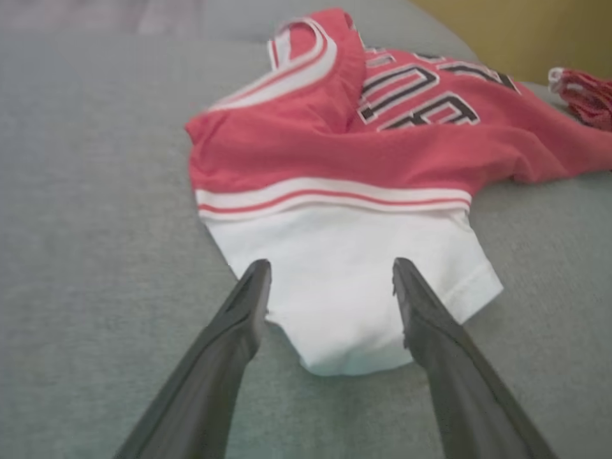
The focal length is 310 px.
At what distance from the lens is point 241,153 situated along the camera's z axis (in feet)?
0.55

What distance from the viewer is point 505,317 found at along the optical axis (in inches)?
6.18

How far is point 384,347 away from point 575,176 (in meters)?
0.26

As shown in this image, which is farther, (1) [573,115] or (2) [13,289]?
(1) [573,115]

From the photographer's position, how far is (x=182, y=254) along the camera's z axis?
149 mm

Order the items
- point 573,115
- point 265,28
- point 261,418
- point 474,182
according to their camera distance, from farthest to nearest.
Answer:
point 265,28 → point 573,115 → point 474,182 → point 261,418

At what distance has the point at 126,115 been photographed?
0.21 m

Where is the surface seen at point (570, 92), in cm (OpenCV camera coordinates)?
(33.4, -17.5, 36.5)

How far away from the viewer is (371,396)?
4.94 inches

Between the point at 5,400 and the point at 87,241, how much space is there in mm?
66

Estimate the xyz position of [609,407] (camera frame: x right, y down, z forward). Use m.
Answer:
(0.157, 0.092, 0.138)

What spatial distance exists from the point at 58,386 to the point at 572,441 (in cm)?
21.8

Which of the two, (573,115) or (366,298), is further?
(573,115)

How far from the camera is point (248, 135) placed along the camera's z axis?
16.7 cm

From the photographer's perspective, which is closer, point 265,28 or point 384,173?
point 384,173

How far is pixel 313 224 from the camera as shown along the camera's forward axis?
16.2cm

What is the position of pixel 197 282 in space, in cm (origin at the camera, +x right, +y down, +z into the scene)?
(-4.8, 2.4, 14.2)

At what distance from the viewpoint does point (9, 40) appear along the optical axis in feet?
0.88

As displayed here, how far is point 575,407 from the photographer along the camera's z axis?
13.6 centimetres

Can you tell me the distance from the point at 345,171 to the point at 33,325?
156mm

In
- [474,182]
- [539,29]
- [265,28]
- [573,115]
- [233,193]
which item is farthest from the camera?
[539,29]

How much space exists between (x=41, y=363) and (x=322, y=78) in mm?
197

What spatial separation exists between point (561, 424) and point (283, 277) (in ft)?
0.49
